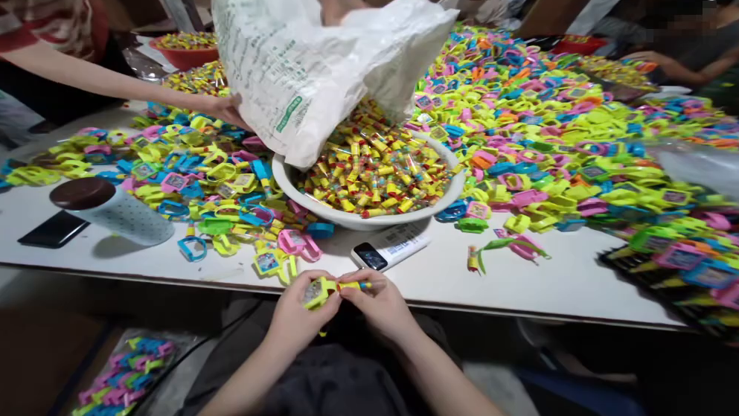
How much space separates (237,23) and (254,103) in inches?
5.04

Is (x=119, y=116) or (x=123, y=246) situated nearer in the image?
(x=123, y=246)

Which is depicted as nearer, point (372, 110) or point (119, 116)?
point (372, 110)

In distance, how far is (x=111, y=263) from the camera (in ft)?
1.22

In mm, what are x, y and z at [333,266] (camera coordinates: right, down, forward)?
(-65, 132, 418)

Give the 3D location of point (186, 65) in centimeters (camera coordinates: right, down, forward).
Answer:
(-82.7, -85.2, 84.0)

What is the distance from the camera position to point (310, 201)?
0.36 metres

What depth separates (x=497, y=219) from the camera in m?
0.55

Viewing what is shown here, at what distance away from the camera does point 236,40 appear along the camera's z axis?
10.01 inches

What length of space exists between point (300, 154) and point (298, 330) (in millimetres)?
300

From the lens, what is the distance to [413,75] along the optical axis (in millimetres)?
372

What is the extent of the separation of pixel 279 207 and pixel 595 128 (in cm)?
90.3

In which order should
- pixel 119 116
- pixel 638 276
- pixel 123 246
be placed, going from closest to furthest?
1. pixel 123 246
2. pixel 638 276
3. pixel 119 116

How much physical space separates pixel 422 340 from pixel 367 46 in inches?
18.17

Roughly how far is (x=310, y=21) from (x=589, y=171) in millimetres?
678

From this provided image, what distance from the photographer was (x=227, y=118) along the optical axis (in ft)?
1.27

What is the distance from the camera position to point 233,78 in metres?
0.32

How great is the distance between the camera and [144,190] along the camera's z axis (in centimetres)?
43.1

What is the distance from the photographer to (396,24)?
24.2 cm

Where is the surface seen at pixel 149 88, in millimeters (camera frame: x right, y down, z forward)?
(-404, -289, 340)

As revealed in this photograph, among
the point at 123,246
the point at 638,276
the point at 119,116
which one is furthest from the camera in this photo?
the point at 119,116

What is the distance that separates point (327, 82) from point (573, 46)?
2133mm
